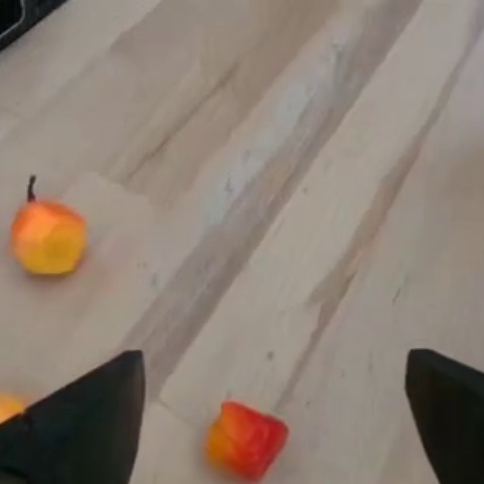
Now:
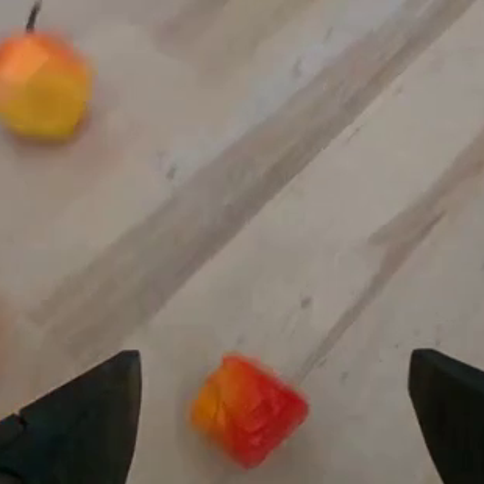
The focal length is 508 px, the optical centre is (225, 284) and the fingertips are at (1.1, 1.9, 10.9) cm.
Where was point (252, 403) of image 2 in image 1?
[248, 433]
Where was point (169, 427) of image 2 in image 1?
[190, 467]
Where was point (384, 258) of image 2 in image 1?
[320, 314]
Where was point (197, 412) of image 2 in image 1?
[211, 448]
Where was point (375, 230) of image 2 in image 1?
[309, 294]
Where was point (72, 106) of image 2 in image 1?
[75, 247]
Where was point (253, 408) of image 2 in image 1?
[250, 436]
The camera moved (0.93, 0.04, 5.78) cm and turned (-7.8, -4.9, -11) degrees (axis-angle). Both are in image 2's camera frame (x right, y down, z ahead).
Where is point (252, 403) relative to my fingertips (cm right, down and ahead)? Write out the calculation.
Same point in image 1: (248, 433)
Lens distortion: small
Corrected for the turn = (248, 433) rotated by (7.8, 4.9, 11) degrees = (269, 367)
Disparity in y = 367 − 403 = -36 px
Pixels from centre = 367 − 284 = 83 px
Depth = (focal length × move down − pixels from centre × move ahead) / disparity = (508 × 0.04 − 83 × 5.78) / (-36) = (20.32 − 479.74) / (-36) = -459.42 / (-36) = 12.8 cm
Right of the camera = (x − centre x) × depth / focal length = (252 − 225) × 12.8 / 508 = 0.7 cm
Down from the camera = (y − centre y) × depth / focal length = (403 − 284) × 12.8 / 508 = 3.0 cm
Offset = (right, down, depth) − fingertips = (0.7, 3.0, 12.8) − (1.1, 1.9, 10.9) = (-0.4, 1.1, 1.9) cm
Would closing now pinch that exact spot? maybe
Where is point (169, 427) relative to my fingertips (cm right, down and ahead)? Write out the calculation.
Same point in image 1: (190, 467)
Lens distortion: small
Corrected for the turn = (190, 467) rotated by (7.8, 4.9, 11) degrees = (207, 386)
Disparity in y = 386 − 427 = -41 px
Pixels from centre = 386 − 284 = 102 px
Depth = (focal length × move down − pixels from centre × move ahead) / disparity = (508 × 0.04 − 102 × 5.78) / (-41) = (20.32 − 589.56) / (-41) = -569.24 / (-41) = 13.9 cm
Right of the camera = (x − centre x) × depth / focal length = (169 − 225) × 13.9 / 508 = -1.5 cm
Down from the camera = (y − centre y) × depth / focal length = (427 − 284) × 13.9 / 508 = 3.9 cm
Offset = (right, down, depth) − fingertips = (-1.5, 3.9, 13.9) − (1.1, 1.9, 10.9) = (-2.6, 2.0, 3.0) cm
Would closing now pinch that exact spot? no
